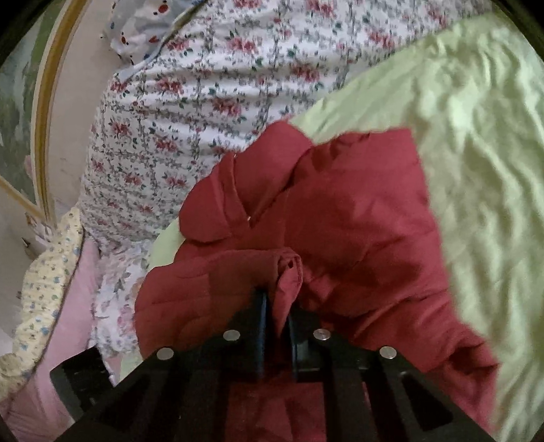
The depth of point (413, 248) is 11 cm.
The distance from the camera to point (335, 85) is 30 cm.
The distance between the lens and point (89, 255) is 59 cm.
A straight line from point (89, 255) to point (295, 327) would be 86 cm long.
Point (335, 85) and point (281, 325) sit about 36 cm from each other.
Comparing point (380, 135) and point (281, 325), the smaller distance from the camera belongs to point (281, 325).
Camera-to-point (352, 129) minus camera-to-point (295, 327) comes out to 17 cm.
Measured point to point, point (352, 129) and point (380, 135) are 11 cm apart.
